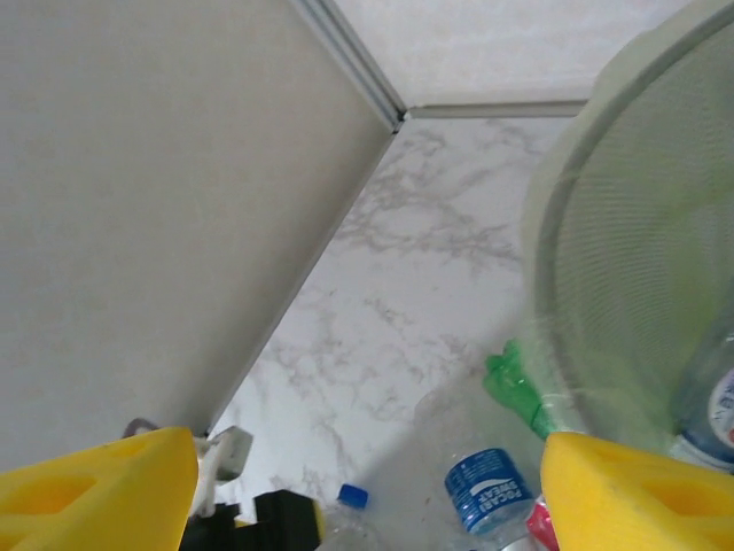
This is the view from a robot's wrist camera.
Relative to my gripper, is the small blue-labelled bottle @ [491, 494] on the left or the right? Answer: right
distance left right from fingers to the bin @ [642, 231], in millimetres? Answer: right 142 millimetres
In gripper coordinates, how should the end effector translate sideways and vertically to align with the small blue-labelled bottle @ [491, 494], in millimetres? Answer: right 97 millimetres, down 234 millimetres
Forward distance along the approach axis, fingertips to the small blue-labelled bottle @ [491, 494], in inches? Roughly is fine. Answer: 7 inches
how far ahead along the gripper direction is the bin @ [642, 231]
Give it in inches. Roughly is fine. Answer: 6 inches
